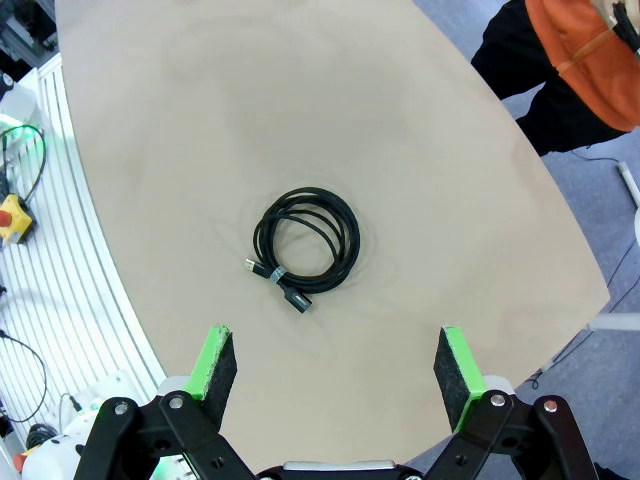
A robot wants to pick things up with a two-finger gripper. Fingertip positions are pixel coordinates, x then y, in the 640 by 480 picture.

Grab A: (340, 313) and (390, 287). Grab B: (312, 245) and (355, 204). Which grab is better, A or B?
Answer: B

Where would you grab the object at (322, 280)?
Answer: [[310, 243], [362, 221]]

